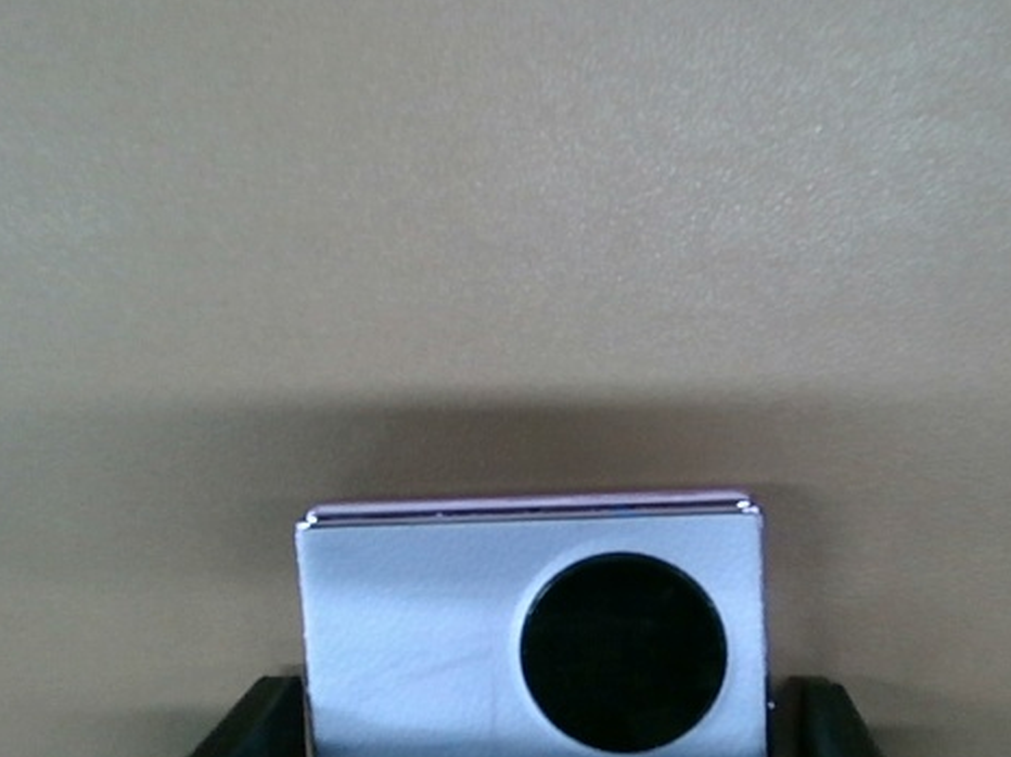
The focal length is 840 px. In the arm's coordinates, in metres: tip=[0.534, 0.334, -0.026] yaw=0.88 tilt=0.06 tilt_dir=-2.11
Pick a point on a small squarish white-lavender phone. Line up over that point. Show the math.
Small squarish white-lavender phone: at (536, 688)
Spot straight below the gripper: (554, 700)
Gap right in the image ≈ 0.001 m
Gap up in the image ≈ 0.018 m
Image right, in the arm's axes = (cos(yaw), sin(yaw)) = (cos(0.88), sin(0.88)) = (0.637, 0.771)
Image up, in the arm's axes = (-sin(yaw), cos(yaw)) = (-0.771, 0.637)
Move = gap right × image right + gap up × image up = 0.001 × (0.637, 0.771) + 0.018 × (-0.771, 0.637) = (-0.013, 0.012) m
Target = tip + move = (0.534, 0.334) + (-0.013, 0.012) = (0.521, 0.346) m
Length of the move = √((-0.013)² + 0.012²) = 0.018 m
Already lined up (within 0.02 m)? 0.018 < 0.02, so yes
